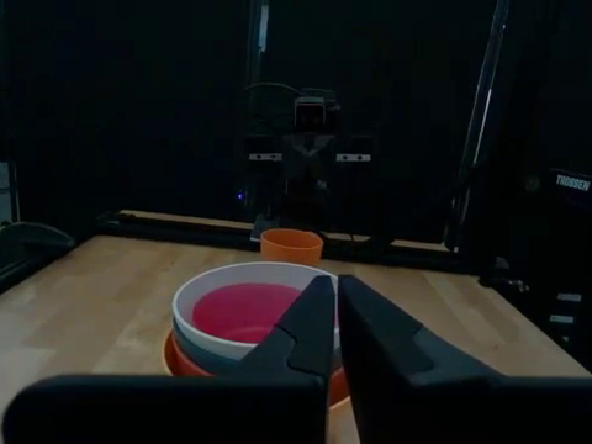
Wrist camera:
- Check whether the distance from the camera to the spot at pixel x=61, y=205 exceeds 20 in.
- Yes
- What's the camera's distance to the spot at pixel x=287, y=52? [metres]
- About 1.360 m
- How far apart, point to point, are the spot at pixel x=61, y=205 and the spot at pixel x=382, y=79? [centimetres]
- About 124.0 cm
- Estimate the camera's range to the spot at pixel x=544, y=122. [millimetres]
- About 783 mm
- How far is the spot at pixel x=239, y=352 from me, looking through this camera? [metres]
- About 0.265 m
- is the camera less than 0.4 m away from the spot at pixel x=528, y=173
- No
